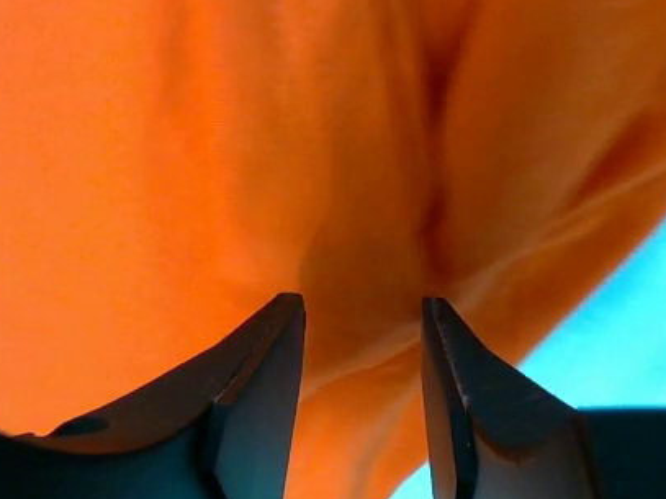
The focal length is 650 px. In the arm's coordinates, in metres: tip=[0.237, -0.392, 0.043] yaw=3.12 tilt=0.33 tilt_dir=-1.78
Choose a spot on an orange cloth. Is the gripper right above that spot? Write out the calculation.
Orange cloth: pixel (195, 77)
Going straight down, the gripper lands at: (357, 275)
Offset right in the image ≈ -0.034 m
Offset up in the image ≈ 0.048 m
Image right, in the arm's axes = (cos(yaw), sin(yaw)) = (cos(3.12), sin(3.12)) = (-1.000, 0.022)
Image up, in the arm's axes = (-sin(yaw), cos(yaw)) = (-0.022, -1.000)
Move = offset right · image right + offset up · image up = -0.034 · (-1.000, 0.022) + 0.048 · (-0.022, -1.000) = (0.033, -0.049) m
Target = tip + move = (0.237, -0.392) + (0.033, -0.049) = (0.270, -0.441) m
Length of the move = √(0.033² + (-0.049)²) = 0.059 m
Lined up (within 0.02 m)? 0.059 ≥ 0.02, so no
